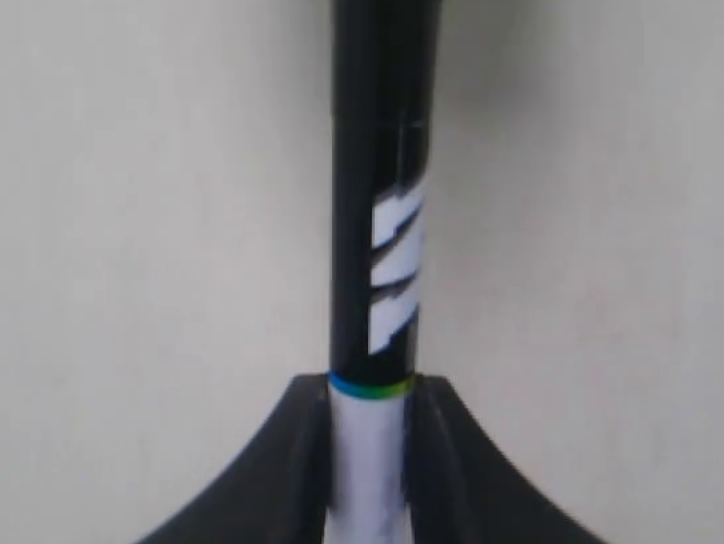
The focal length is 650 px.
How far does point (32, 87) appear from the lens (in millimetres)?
156

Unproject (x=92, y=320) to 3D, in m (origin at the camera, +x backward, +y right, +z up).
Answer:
(-0.180, -0.073, -0.013)

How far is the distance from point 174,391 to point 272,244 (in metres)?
0.056

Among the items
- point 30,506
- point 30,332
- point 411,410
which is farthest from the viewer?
point 30,506

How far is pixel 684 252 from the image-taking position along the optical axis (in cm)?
14.0

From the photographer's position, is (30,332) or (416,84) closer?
(416,84)

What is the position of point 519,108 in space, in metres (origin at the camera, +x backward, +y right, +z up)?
(-0.135, 0.033, 0.034)

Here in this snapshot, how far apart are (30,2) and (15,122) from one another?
2.9 cm

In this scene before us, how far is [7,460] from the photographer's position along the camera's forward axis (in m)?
0.210

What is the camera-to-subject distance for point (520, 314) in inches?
6.04

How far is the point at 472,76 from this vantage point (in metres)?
0.135

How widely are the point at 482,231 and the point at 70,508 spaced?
6.26 inches

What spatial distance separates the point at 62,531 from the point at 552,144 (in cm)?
19.3

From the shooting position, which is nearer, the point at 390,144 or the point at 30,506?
the point at 390,144

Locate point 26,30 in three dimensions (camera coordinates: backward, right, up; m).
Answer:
(-0.150, -0.076, 0.055)

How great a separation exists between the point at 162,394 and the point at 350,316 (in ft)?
0.348

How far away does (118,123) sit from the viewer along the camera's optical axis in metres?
0.155

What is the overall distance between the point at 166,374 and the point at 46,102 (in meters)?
0.076

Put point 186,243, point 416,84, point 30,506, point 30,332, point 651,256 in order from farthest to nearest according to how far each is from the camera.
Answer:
point 30,506 > point 30,332 > point 186,243 > point 651,256 > point 416,84

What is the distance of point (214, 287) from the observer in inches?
6.60

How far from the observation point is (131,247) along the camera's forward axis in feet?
0.551

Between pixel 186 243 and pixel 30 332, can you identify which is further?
pixel 30 332

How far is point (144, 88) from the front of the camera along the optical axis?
15.0 cm
